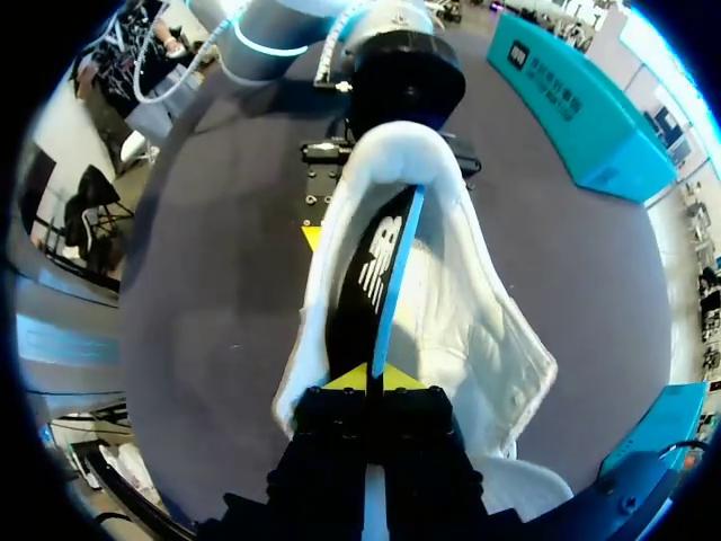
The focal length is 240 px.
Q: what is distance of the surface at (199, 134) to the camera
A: 24 cm
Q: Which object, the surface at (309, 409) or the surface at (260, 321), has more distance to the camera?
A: The surface at (260, 321)
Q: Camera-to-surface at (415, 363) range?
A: 15 cm
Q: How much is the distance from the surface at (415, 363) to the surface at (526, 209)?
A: 20 cm
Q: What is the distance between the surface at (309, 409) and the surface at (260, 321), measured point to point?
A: 13 cm
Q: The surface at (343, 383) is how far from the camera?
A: 9 cm
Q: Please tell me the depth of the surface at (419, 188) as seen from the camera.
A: 11 cm
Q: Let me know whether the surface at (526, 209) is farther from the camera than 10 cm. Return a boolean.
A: True
